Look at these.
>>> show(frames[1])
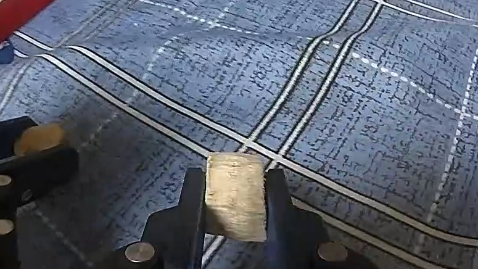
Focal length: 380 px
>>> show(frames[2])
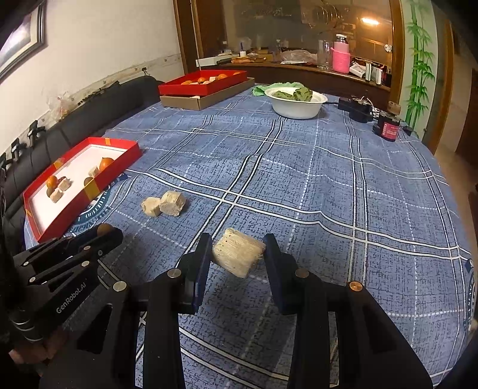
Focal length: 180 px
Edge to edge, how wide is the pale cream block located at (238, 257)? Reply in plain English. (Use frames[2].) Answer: Close to 27mm.
